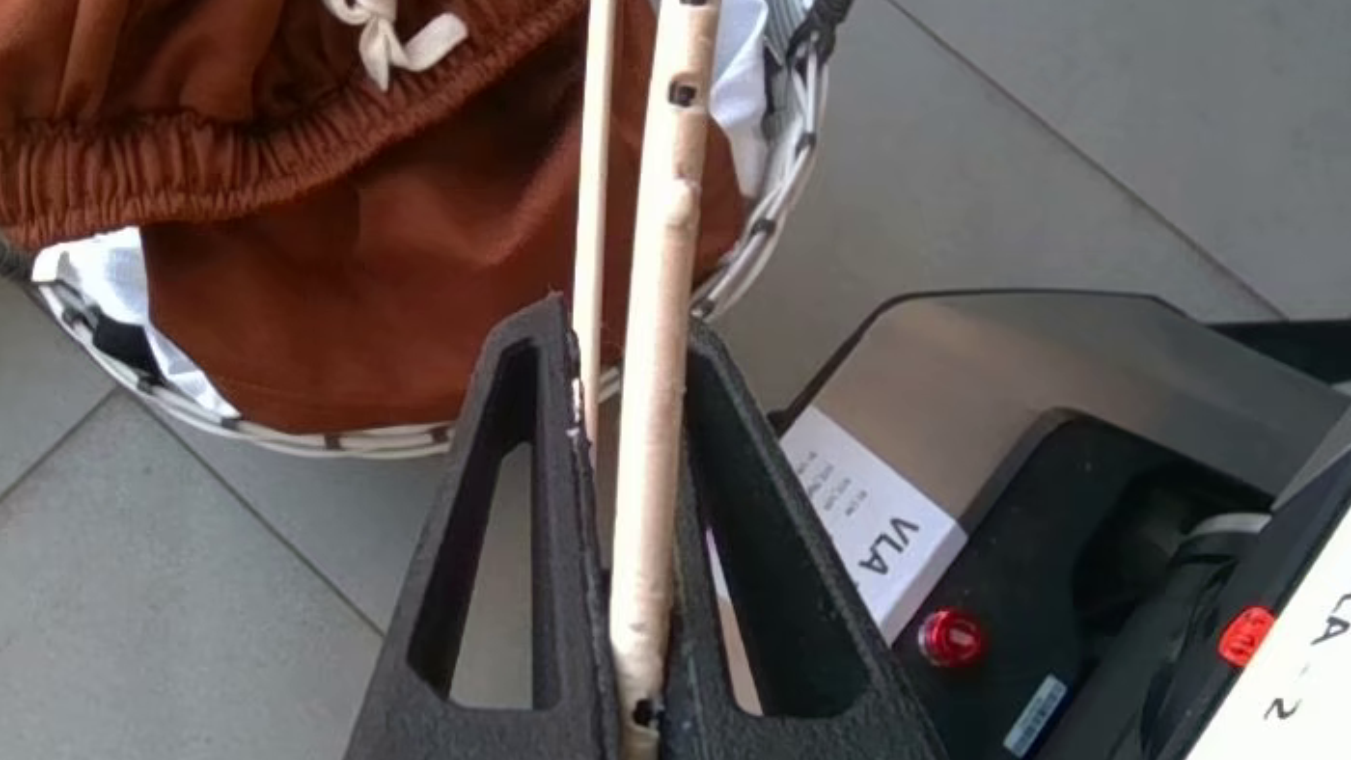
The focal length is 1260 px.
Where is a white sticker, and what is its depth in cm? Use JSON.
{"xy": [894, 535], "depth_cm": 60.1}
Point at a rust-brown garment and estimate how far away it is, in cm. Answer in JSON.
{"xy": [122, 81], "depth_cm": 40.9}
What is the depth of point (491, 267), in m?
0.440
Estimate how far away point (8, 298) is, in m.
0.872
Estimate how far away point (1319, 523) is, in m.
0.420
